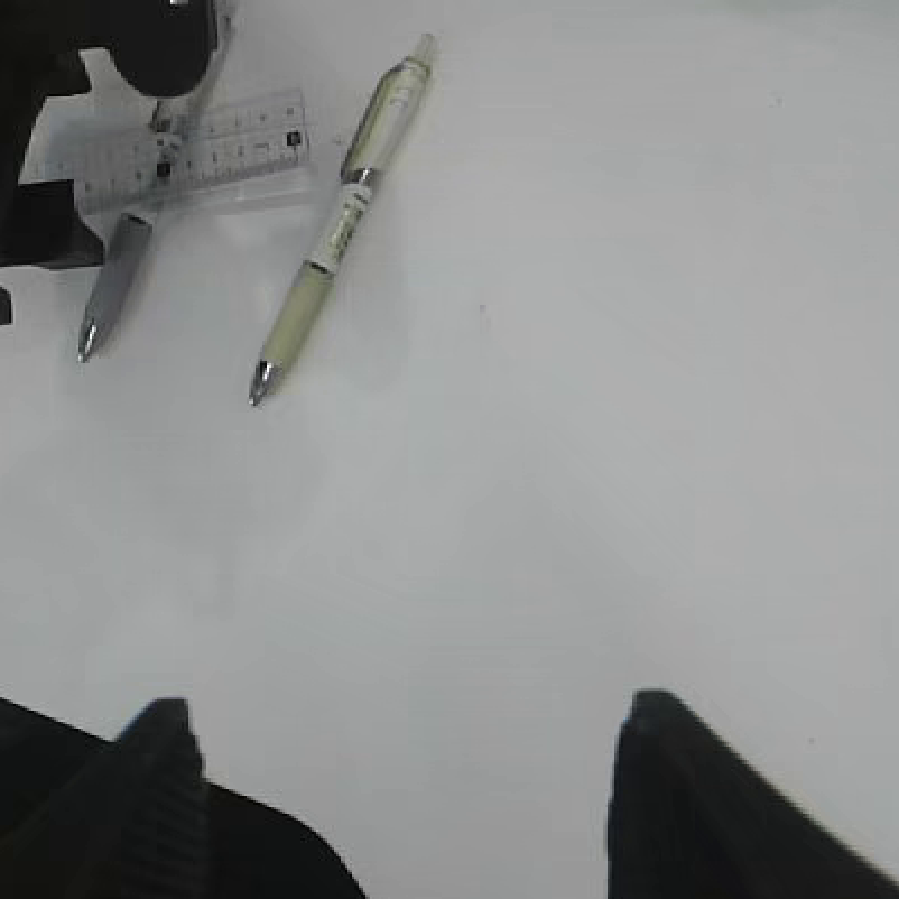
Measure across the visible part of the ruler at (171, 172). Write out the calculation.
Physical size ≈ 2.4 cm
Edges: (162, 131), (178, 199)
Size in the image = √((178 - 162)² + (199 - 131)²) = 70 px
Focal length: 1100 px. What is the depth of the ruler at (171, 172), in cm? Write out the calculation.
Depth = focal length · physical size / size in the image = 1100 · 2.4 / 70 = 37.7 cm
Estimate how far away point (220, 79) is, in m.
0.413
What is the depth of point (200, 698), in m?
0.391
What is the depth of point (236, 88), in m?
0.412
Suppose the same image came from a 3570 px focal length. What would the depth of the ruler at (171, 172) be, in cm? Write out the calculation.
Depth = focal length · physical size / size in the image = 3570 · 2.4 / 70 = 122.4 cm
